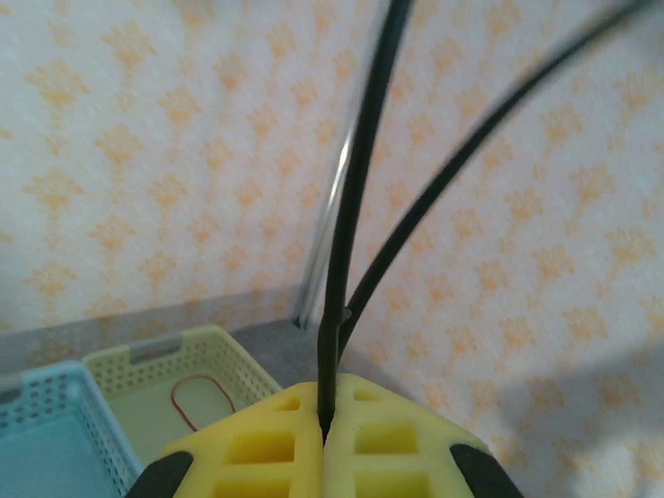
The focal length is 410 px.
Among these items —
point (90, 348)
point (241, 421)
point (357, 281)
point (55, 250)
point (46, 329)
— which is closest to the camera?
point (241, 421)

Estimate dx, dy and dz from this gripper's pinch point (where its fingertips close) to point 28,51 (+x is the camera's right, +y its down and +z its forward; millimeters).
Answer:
(-311, -241, 326)

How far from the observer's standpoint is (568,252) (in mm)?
578

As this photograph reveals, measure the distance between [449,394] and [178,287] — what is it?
0.506 metres

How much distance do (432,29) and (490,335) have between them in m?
0.519

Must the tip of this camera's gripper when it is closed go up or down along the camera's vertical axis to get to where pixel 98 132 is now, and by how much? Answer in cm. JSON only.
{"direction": "up", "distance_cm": 17.9}

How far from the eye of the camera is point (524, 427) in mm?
638

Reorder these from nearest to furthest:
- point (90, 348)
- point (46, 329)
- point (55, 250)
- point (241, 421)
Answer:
1. point (241, 421)
2. point (55, 250)
3. point (46, 329)
4. point (90, 348)

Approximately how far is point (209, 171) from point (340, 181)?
28.4 cm

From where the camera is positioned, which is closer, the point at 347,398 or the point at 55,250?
the point at 347,398

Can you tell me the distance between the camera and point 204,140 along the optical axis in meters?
0.600

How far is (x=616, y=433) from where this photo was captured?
556 millimetres

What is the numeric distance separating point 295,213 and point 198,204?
0.209 metres

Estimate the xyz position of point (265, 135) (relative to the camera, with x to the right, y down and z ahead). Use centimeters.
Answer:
(-10.1, -18.8, 66.8)

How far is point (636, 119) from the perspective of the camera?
511mm

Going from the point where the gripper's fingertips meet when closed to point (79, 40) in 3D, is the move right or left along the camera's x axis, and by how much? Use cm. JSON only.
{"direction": "left", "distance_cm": 27.3}

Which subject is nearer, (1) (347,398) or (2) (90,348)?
(1) (347,398)

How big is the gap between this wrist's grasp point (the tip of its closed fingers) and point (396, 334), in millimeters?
717

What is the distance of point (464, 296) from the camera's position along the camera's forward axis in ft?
2.256

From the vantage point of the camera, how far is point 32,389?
48.2 centimetres

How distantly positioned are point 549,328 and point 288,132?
0.517 metres

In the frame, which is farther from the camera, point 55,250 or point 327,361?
point 55,250

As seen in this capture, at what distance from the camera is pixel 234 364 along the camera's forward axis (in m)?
0.637

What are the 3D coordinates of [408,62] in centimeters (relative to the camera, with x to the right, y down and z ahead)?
(14.4, -33.1, 71.7)

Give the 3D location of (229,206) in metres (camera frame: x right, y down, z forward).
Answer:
(-0.163, -0.072, 0.683)

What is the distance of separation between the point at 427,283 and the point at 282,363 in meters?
0.304

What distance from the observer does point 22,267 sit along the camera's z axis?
0.503 metres
